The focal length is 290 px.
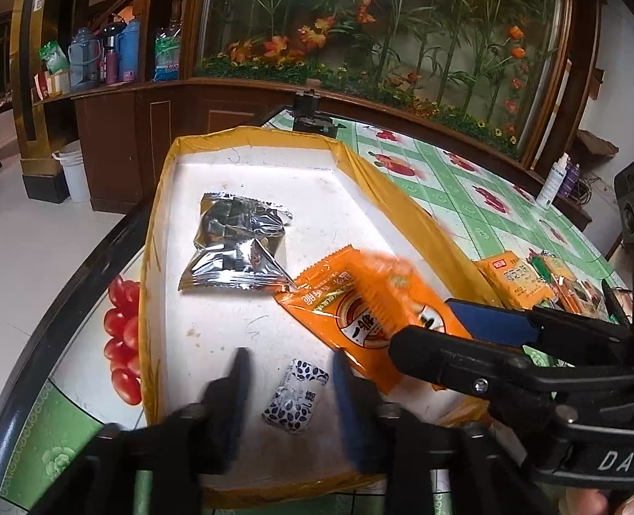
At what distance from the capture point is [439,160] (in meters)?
0.576

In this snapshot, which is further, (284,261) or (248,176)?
(248,176)

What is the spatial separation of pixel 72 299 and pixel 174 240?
85 mm

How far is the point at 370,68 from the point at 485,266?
1.261 m

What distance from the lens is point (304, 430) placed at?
116 millimetres

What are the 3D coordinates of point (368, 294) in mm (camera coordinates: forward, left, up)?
(151, -27, -19)

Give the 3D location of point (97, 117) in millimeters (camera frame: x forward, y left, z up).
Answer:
(1005, 1063, 738)

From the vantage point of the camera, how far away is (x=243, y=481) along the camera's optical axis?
0.300 feet

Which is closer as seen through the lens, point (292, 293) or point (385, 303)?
point (385, 303)

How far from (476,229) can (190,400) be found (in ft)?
1.222

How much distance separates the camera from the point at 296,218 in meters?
0.248

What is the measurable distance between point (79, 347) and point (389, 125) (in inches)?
54.53

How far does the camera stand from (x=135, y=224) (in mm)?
201

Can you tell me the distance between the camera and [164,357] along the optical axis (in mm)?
123

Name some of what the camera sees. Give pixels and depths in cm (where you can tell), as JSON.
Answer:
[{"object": "small candy", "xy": [294, 404], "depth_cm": 11.8}, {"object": "tray", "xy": [163, 228]}, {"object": "silver packet", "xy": [236, 246], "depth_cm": 16.3}]

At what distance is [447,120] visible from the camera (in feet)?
4.016

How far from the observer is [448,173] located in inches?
20.13

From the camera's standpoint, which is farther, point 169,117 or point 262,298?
point 169,117
